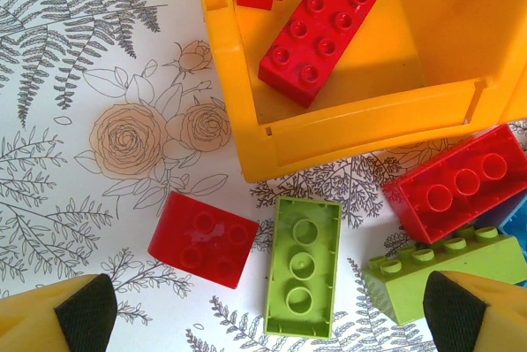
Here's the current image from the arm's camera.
Suppose the gripper extends 100 millimeters forward. Do the fingertips end up short of the point level with the red lego located at <199, 238>? Return JSON.
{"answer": false}
Closer to the gripper's fingertips: the lime green brick located at <299, 308> or the orange-yellow plastic bin located at <442, 60>? Return JSON.
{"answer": "lime green brick"}
Relative to the orange-yellow plastic bin located at <442, 60>, which way is the red lego located at <199, 238> in the photo: right or left? Return JSON.
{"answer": "left"}
To be placed on the red lego located at <199, 238>, does the lime green brick located at <299, 308> have to go down or up in the frame? Return JSON.
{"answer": "up"}
